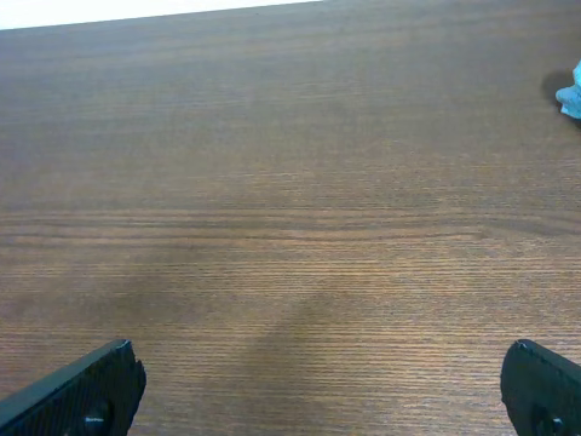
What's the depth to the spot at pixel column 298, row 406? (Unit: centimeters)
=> Approximately 20.3 cm.
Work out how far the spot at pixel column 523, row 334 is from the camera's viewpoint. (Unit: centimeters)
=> Looks like 20.6 cm.
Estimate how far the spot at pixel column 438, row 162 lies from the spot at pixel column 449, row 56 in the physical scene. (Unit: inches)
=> Around 6.7 in, point to point.
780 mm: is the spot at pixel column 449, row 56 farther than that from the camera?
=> No.
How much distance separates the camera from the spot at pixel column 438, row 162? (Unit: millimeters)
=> About 303 mm.
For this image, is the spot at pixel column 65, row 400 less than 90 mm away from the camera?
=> Yes.
